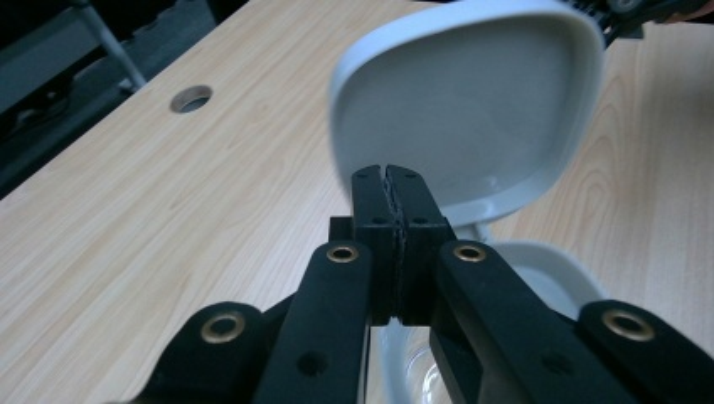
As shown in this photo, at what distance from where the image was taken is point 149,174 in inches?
13.37

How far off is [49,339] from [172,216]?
0.378 ft

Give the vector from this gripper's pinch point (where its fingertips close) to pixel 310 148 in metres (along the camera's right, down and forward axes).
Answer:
(-0.050, -0.053, 0.212)

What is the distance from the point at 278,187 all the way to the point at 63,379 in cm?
19.1

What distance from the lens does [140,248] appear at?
0.944ft

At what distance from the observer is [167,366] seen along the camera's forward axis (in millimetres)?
53

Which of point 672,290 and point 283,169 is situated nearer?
point 672,290

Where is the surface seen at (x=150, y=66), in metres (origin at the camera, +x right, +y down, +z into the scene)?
(-1.050, -0.693, 1.857)

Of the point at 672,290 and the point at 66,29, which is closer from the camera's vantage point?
the point at 672,290

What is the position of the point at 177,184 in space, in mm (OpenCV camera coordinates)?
(-159, -15, 325)

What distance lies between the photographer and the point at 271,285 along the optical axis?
25.0 cm

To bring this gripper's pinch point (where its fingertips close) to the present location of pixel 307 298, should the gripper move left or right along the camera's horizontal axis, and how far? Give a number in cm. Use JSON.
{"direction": "left", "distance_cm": 1.9}

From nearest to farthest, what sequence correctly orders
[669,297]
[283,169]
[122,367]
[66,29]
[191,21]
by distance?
[669,297], [122,367], [283,169], [66,29], [191,21]

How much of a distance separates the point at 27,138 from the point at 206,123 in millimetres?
1861

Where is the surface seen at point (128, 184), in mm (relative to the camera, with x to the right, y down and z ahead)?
(-210, -16, 336)

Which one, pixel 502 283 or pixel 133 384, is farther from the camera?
pixel 133 384

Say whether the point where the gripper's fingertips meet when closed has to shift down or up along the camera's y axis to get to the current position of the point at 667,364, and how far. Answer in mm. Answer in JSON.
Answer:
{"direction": "down", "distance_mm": 16}

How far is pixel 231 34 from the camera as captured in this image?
481 mm

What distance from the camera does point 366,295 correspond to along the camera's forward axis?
0.214 feet

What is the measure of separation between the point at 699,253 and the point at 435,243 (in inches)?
9.09

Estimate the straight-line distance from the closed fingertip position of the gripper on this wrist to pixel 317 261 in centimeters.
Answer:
4.2

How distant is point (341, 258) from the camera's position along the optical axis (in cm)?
7.8

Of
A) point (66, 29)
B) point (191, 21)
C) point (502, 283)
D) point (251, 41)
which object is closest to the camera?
point (502, 283)

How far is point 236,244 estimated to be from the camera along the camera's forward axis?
27.5cm

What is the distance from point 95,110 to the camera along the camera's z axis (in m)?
1.73

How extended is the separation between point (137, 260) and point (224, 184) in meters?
0.09

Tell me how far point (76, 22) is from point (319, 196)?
171.9 centimetres
